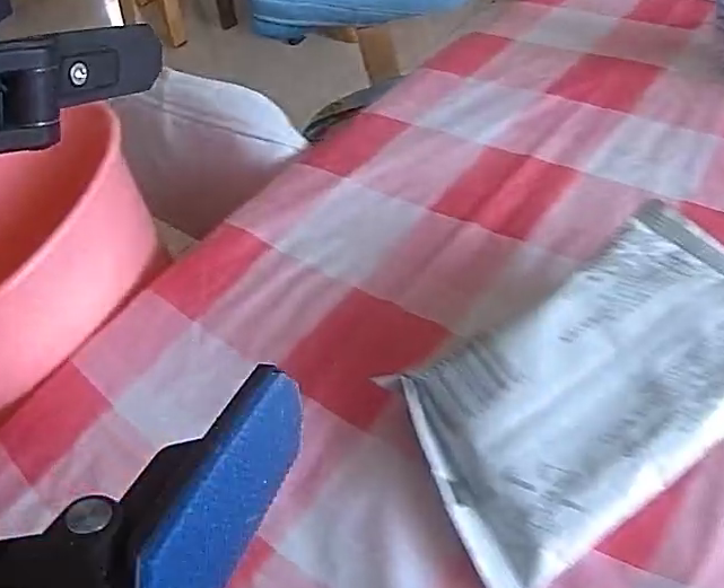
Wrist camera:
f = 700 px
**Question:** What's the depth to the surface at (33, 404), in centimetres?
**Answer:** Somewhere near 31.4 cm.

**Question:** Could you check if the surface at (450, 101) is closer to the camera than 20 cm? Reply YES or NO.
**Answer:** NO

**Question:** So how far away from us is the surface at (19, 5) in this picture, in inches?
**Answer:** It's roughly 108.6 in from the lens.

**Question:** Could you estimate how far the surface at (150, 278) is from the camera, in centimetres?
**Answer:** The surface at (150, 278) sits about 38.1 cm away.

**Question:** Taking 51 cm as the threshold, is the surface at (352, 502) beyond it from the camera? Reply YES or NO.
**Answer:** NO

